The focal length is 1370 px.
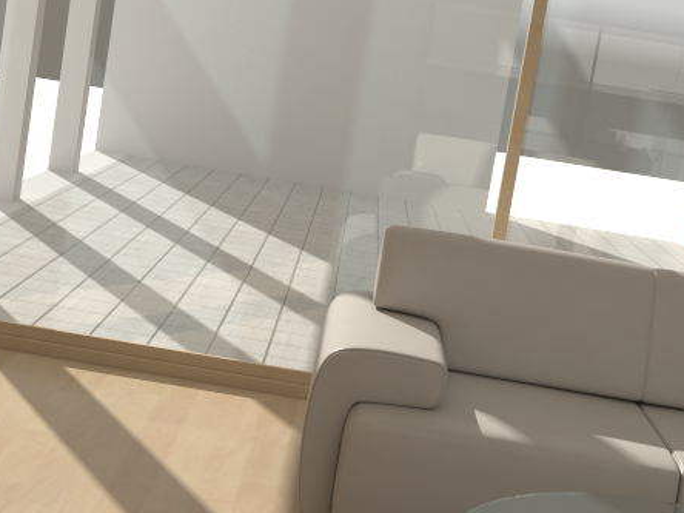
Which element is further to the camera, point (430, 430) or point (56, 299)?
point (56, 299)

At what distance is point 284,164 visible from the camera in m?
5.26

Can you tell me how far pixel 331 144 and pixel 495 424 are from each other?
170 cm

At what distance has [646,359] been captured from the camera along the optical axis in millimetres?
4391

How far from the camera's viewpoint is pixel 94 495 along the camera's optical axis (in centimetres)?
400

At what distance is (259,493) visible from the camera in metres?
4.25

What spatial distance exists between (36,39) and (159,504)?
207 cm

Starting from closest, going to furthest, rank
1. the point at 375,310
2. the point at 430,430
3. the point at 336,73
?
the point at 430,430 → the point at 375,310 → the point at 336,73

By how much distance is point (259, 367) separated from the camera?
17.7 feet

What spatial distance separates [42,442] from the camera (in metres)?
4.38

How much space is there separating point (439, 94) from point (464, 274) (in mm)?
1034

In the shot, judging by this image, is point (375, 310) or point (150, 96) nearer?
point (375, 310)

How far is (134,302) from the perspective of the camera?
17.6 ft

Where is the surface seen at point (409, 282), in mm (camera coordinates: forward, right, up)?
(4412, 215, -83)

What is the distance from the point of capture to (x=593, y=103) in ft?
17.0

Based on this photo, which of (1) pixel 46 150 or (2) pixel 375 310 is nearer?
(2) pixel 375 310

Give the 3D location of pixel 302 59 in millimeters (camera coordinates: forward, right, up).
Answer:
(5197, -151, 755)

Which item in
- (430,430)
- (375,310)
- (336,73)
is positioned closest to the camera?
(430,430)

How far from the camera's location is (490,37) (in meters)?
5.17

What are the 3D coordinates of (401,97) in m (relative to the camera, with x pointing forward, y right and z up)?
(5.21, 0.23, 0.61)

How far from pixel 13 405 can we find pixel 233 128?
1353mm

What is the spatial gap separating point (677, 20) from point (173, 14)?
190 centimetres

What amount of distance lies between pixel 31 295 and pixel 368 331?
1834mm
